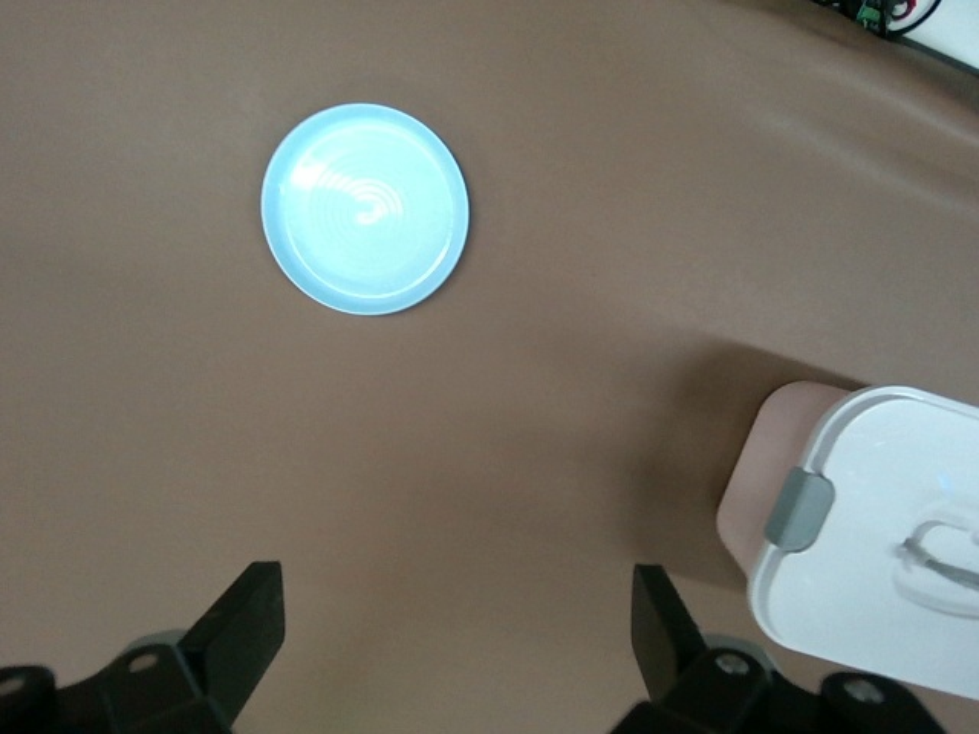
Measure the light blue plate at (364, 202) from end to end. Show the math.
Actual size ≈ 18.5 cm
Edge pixels: (364, 104), (364, 314)
Apparent size = 314 - 104 = 210 px
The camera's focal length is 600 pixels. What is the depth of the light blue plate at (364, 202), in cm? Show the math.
Distance from the camera = focal length × actual size / apparent size = 600 × 18.5 / 210 = 52.9 cm
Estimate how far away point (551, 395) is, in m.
0.594
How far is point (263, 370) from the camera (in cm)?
57.3
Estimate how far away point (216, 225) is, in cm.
54.5
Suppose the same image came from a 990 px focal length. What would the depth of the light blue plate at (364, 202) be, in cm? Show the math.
Distance from the camera = focal length × actual size / apparent size = 990 × 18.5 / 210 = 87.2 cm
